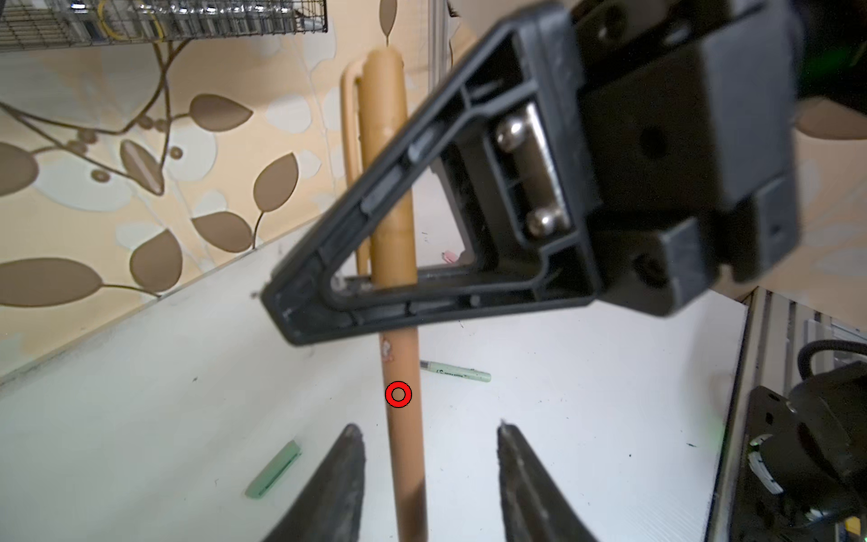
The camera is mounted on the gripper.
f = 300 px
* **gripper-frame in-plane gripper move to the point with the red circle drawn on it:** Left: 0.4 in; up: 0.7 in
